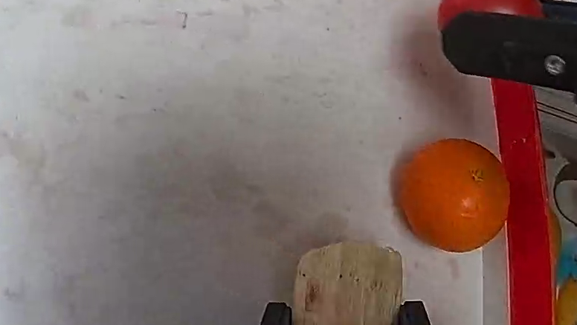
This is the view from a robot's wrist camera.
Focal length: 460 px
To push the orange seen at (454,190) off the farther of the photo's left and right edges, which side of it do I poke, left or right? Right
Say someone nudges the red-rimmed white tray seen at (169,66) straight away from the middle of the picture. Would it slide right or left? Left
